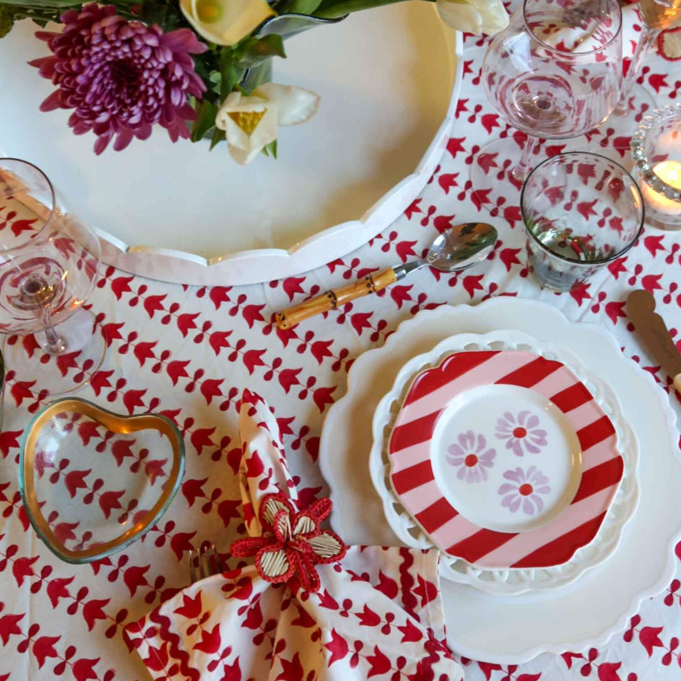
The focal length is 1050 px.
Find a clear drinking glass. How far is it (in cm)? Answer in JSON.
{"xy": [577, 217], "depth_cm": 84.1}
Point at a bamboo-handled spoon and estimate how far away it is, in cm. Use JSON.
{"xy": [436, 256], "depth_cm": 82.4}
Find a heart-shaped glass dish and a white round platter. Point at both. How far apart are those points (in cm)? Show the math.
Heart-shaped glass dish: at (96, 476), depth ≈ 75.6 cm
White round platter: at (506, 575), depth ≈ 72.0 cm
Gap across the image ≈ 29.5 cm
Depth gap = 75.6 - 72.0 = 3.6 cm
Total distance = √(gap across the image² + depth gap²) = √(29.5² + 3.6²) = 29.7 cm
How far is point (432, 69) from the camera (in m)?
0.889
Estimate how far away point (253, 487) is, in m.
0.717
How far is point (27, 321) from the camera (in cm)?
75.0
